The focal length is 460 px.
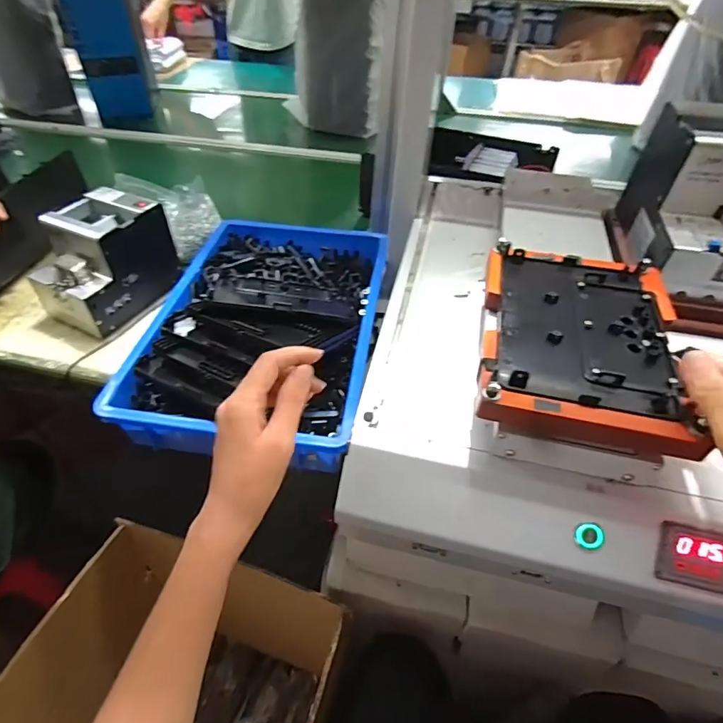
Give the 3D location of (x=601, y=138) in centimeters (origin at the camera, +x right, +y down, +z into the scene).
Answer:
(66.1, -61.5, 134.8)

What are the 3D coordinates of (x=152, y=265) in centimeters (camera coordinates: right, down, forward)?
(-32.9, -14.8, 70.2)

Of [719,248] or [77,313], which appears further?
[77,313]

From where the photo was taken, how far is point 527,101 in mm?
1467

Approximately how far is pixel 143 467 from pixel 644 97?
1.666 meters

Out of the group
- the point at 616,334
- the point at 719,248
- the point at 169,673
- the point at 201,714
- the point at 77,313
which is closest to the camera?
the point at 169,673

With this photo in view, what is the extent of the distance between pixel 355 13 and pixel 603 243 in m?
0.950

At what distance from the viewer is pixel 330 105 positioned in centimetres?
127.6

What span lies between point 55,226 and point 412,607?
73.5 centimetres

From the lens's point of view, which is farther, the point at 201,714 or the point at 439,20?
the point at 201,714

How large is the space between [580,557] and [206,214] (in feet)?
2.538

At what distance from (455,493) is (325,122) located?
1.228 m

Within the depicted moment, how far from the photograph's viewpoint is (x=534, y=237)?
568 millimetres

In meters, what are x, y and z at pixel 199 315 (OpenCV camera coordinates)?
(-0.197, -0.053, 0.541)

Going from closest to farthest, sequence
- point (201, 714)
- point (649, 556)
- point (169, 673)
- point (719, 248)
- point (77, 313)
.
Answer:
point (169, 673), point (649, 556), point (719, 248), point (77, 313), point (201, 714)

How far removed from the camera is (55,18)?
1284 mm

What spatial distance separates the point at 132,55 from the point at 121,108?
0.162m

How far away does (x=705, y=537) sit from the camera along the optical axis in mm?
351

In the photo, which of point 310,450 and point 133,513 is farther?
point 133,513

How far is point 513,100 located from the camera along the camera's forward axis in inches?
58.64

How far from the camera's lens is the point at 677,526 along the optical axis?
35.3cm

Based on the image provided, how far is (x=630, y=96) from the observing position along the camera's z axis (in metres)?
1.410

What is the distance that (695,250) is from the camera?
0.469m
